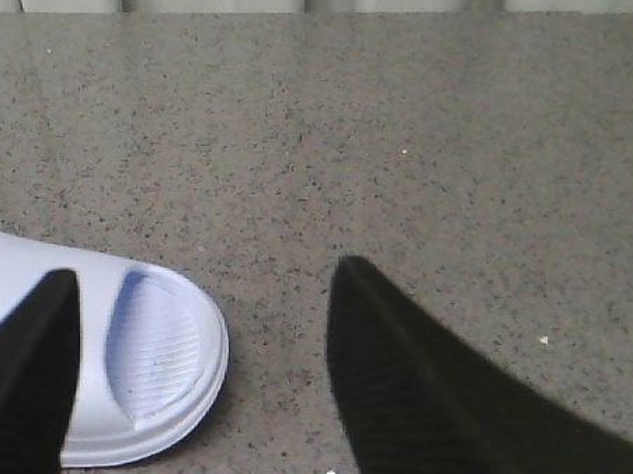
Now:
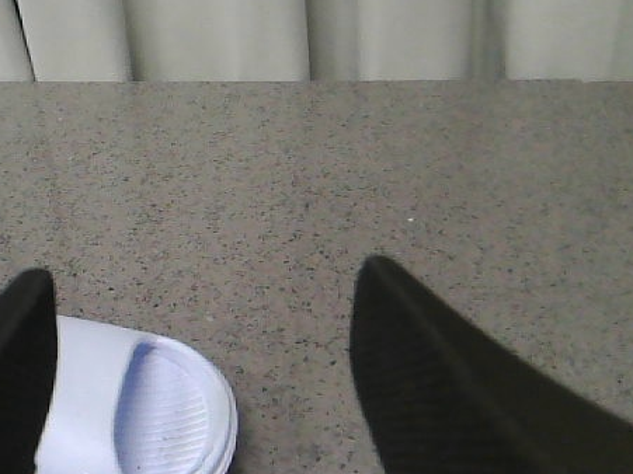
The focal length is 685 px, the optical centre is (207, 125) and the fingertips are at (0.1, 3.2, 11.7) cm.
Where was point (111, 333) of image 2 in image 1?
[103, 261]
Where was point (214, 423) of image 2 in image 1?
[205, 349]
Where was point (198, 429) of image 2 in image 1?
[189, 354]
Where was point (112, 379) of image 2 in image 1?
[103, 307]
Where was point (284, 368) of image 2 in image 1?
[275, 296]
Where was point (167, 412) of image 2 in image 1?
[159, 338]
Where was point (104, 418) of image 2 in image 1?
[95, 344]
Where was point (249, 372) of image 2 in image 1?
[240, 300]
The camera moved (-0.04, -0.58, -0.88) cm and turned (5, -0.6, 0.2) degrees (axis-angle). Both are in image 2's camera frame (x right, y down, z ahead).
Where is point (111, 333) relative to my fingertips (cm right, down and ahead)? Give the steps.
Match in image 1: (103, 261)
Lens distortion: small
Without the rotation = (103, 261) rotated by (-5, 0.6, -0.2) degrees = (109, 324)
Parallax in y = 324 - 333 = -9 px, too small to triangulate
Estimated depth ≈ 32.0 cm
Right of the camera = (x - centre x) * depth / focal length = (111 - 207) * 32.0 / 685 = -4.5 cm
Down from the camera = (y - centre y) * depth / focal length = (333 - 125) * 32.0 / 685 = 9.7 cm
From the fingertips = (right, down, depth) - fingertips = (-4.5, 9.7, 32.0) - (0.1, 3.2, 11.7) = (-4.6, 6.5, 20.3) cm
Would closing now pinch that exact spot? no
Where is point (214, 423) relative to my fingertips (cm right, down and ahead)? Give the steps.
Match in image 1: (205, 349)
Lens distortion: small
Without the rotation = (205, 349) rotated by (-5, 0.6, -0.2) degrees = (213, 417)
Parallax in y = 417 - 423 = -6 px, too small to triangulate
Estimated depth ≈ 28.8 cm
Right of the camera = (x - centre x) * depth / focal length = (214 - 207) * 28.8 / 685 = 0.3 cm
Down from the camera = (y - centre y) * depth / focal length = (423 - 125) * 28.8 / 685 = 12.5 cm
From the fingertips = (right, down, depth) - fingertips = (0.3, 12.5, 28.8) - (0.1, 3.2, 11.7) = (0.2, 9.3, 17.1) cm
Would closing now pinch that exact spot? no
